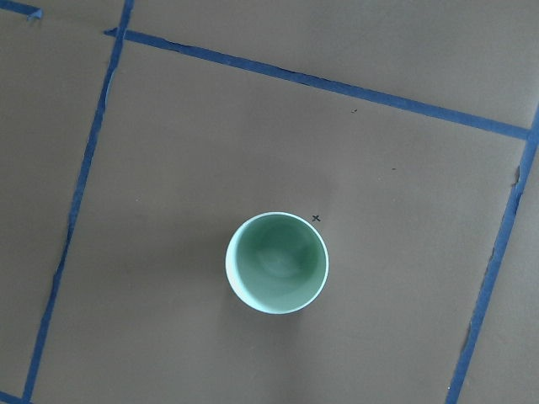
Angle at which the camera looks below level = 83°
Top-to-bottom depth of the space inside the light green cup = 8.0 cm
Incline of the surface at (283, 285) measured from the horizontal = 82°
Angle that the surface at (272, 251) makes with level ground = 2°
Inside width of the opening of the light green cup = 7.2 cm
